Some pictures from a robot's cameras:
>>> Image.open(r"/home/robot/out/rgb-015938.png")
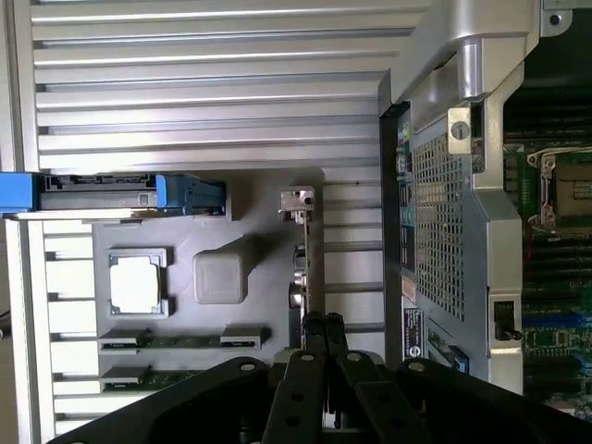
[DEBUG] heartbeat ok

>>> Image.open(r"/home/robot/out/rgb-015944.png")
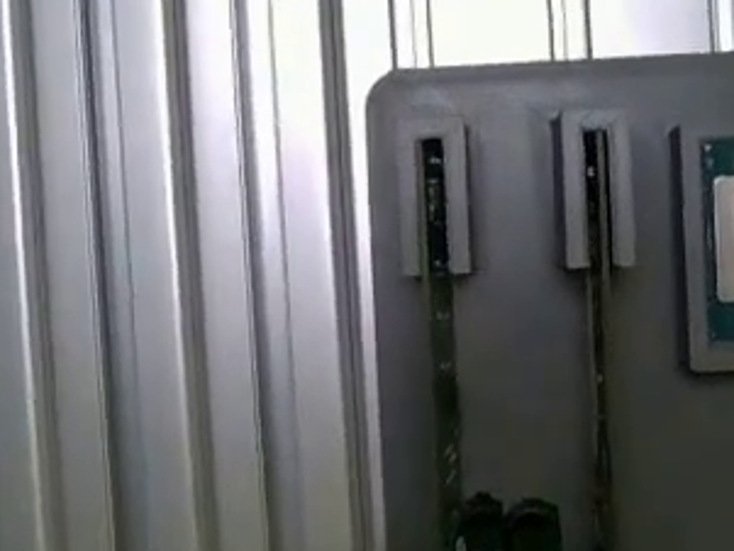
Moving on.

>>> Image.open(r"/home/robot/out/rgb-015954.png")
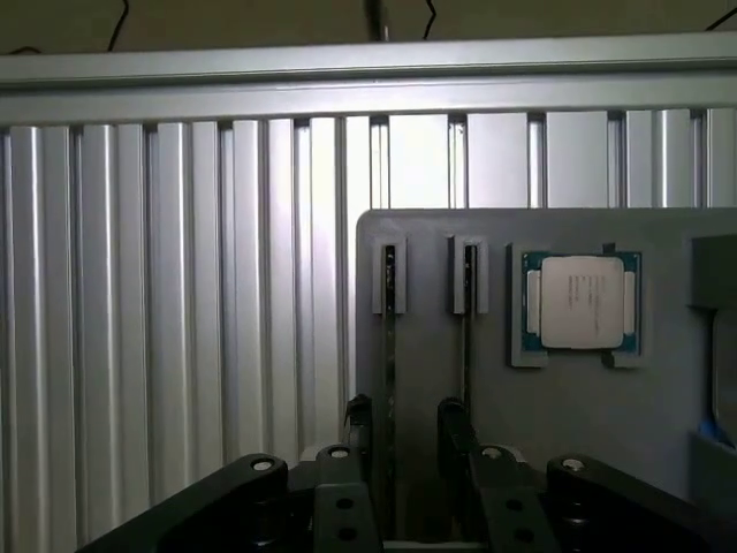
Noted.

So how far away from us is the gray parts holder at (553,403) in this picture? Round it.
~0.22 m.
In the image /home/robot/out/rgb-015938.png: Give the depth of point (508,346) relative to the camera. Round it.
~0.18 m.
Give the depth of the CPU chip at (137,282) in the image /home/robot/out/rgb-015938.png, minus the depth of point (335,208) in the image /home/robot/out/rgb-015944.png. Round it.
0.09 m.
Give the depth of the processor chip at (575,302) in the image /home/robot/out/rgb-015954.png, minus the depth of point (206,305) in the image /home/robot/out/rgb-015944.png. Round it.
-0.04 m.
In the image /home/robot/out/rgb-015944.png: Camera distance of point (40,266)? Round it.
~0.25 m.
